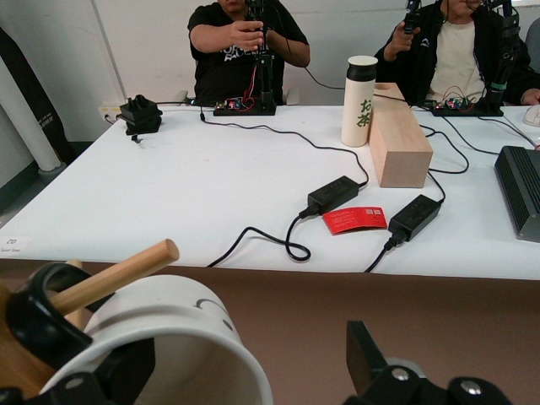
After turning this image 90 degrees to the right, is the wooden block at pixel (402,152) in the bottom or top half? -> Bottom.
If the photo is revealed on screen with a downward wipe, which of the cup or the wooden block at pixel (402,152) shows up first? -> The cup.
